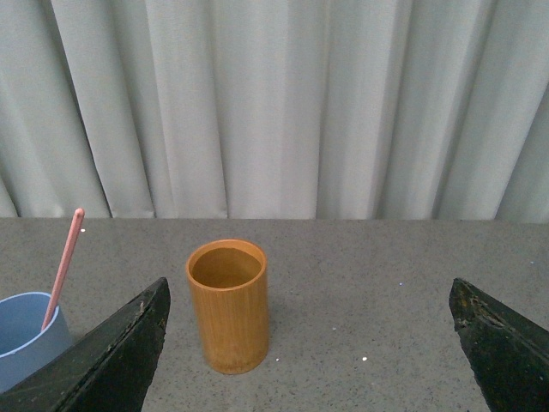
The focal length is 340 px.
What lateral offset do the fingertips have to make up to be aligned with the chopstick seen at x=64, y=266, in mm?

Looks like 184 mm left.

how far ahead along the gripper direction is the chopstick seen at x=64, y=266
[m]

Roughly 0.145 m.

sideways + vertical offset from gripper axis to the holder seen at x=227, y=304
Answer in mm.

Move 53 mm left and 170 mm down.

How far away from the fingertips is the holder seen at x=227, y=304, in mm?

I'd put it at 239 mm.

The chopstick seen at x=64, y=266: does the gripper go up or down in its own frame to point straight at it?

Move down.

